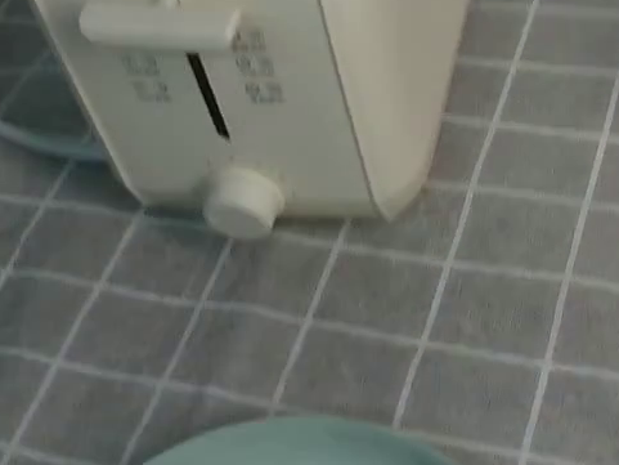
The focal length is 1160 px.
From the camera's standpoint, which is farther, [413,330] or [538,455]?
[413,330]

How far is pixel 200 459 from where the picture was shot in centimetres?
42.3

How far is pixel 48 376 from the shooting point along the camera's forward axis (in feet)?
1.57

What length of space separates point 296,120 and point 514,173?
115 millimetres

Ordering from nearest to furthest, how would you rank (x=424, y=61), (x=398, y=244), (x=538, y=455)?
1. (x=538, y=455)
2. (x=424, y=61)
3. (x=398, y=244)

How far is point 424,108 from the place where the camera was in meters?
0.45

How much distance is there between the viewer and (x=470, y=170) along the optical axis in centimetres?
49.4

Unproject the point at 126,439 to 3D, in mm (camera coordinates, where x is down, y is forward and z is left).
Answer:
(79, 451, 69)

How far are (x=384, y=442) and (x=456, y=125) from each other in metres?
0.16

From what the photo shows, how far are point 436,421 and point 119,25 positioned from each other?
17.9 cm

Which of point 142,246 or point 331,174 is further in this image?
point 142,246

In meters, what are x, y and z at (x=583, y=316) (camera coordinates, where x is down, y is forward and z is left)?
(0.031, 0.437, -0.103)

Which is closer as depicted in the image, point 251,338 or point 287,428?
point 287,428

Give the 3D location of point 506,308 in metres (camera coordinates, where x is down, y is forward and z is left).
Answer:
(0.029, 0.447, -0.076)

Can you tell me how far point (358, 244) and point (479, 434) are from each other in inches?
4.04

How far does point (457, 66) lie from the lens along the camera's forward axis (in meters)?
0.54

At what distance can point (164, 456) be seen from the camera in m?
0.42

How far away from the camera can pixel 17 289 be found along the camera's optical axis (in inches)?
20.10

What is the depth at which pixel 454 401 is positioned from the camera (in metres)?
0.43

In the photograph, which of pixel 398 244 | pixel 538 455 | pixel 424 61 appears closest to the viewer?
pixel 538 455

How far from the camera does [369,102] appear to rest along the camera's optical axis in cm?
41.0

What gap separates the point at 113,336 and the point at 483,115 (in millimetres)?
185

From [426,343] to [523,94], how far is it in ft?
0.44
